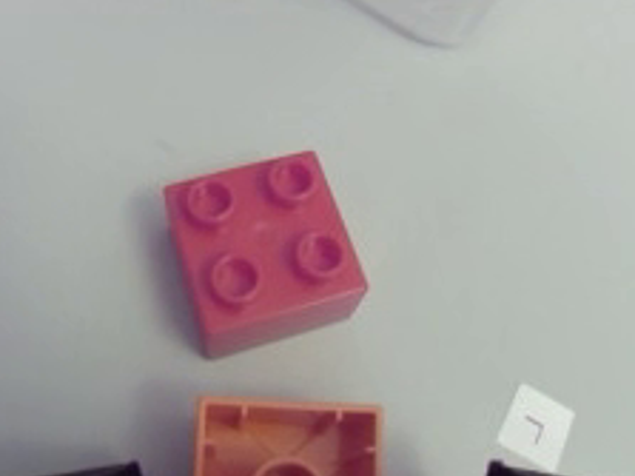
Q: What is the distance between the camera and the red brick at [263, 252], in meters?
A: The camera is 0.120m from the red brick at [263, 252].
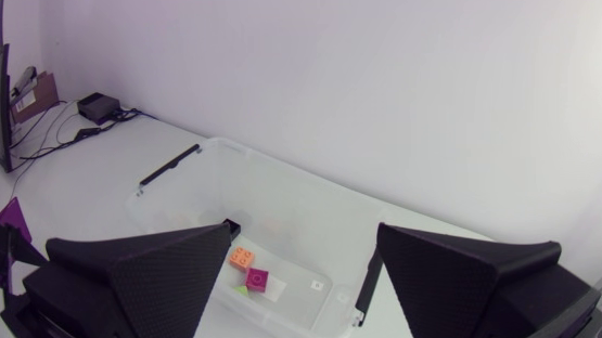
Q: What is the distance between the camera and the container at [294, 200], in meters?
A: The camera is 0.345m from the container at [294, 200].
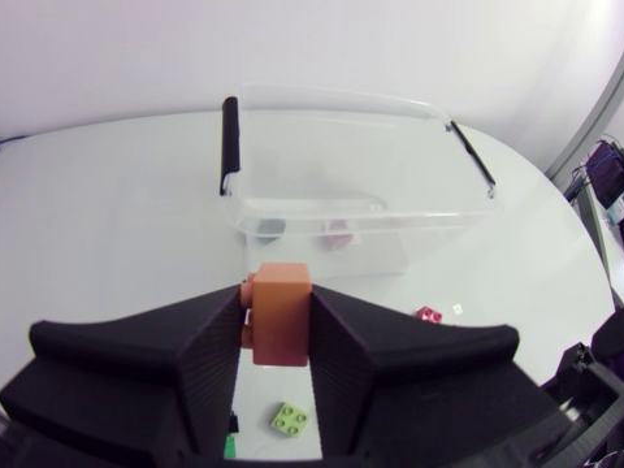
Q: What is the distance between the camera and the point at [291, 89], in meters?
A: The camera is 0.301m from the point at [291, 89].
